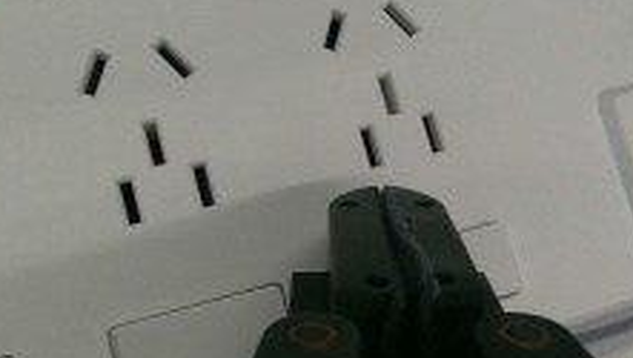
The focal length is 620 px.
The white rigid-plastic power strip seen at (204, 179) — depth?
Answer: 0.110 m
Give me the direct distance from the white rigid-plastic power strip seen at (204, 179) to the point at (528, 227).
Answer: 0.061 m
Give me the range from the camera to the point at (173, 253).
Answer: 0.106 m
